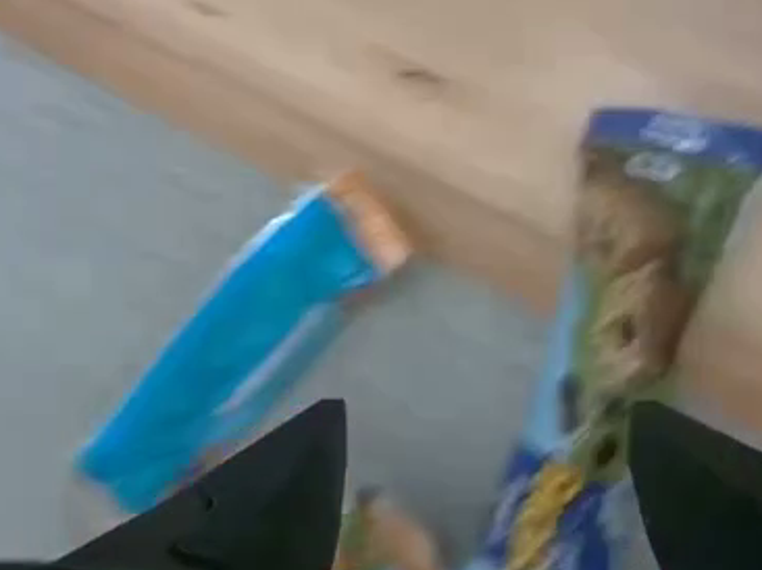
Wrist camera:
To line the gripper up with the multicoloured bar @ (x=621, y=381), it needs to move 36 mm right.
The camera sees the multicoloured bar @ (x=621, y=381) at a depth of 161 mm.
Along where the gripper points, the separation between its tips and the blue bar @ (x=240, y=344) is 80 mm.
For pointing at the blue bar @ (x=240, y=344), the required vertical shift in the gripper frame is down.
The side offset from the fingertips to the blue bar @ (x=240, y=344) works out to 63 mm left.
